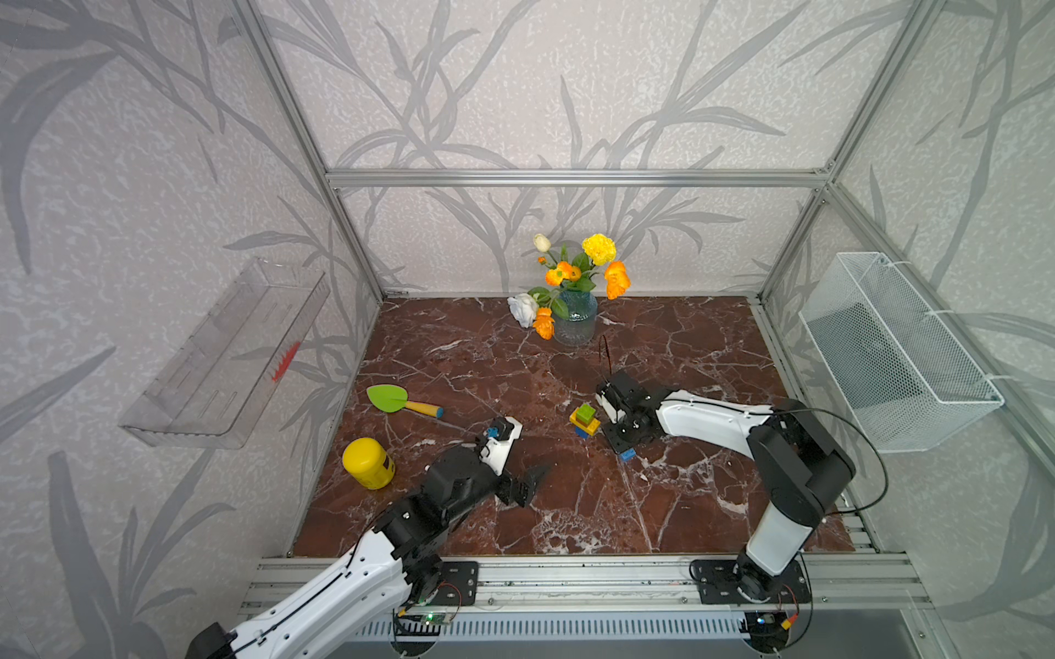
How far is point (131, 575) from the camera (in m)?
0.55
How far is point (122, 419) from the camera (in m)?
0.53
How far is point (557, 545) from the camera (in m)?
0.80
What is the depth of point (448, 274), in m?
1.22
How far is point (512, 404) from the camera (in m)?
1.00
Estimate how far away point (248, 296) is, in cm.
74.6
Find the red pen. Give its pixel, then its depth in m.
(284, 363), 0.683 m
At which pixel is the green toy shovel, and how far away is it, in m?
(387, 398), 1.004 m
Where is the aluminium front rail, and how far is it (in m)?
(859, 584), 0.767 m
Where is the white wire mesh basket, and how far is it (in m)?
(915, 402), 0.619 m
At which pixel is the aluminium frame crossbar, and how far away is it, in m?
(331, 180), 0.950 m
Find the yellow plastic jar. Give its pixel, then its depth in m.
(365, 459), 0.799 m
